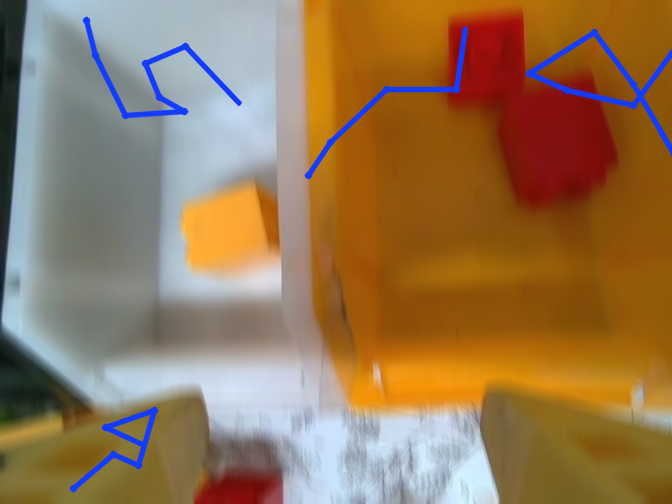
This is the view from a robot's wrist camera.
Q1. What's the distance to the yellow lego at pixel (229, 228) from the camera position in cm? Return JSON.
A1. {"answer_cm": 18.4}

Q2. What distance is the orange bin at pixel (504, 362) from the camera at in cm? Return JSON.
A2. {"answer_cm": 14.2}

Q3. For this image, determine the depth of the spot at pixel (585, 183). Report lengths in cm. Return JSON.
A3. {"answer_cm": 16.4}

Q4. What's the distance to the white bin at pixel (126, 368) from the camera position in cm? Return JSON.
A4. {"answer_cm": 17.5}

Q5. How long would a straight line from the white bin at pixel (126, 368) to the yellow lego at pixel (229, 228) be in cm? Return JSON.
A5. {"answer_cm": 7.4}

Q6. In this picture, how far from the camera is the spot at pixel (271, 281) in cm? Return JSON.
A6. {"answer_cm": 21.0}

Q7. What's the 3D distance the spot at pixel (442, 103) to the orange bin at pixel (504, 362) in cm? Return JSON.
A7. {"answer_cm": 12.6}

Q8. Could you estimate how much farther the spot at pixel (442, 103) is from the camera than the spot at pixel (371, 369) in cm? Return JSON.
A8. {"answer_cm": 5.3}

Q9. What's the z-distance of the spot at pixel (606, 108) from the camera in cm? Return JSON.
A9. {"answer_cm": 16.4}

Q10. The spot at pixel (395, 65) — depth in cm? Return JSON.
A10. {"answer_cm": 20.7}

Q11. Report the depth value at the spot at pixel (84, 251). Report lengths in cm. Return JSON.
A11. {"answer_cm": 17.4}

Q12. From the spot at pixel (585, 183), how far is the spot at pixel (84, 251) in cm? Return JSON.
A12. {"answer_cm": 21.0}

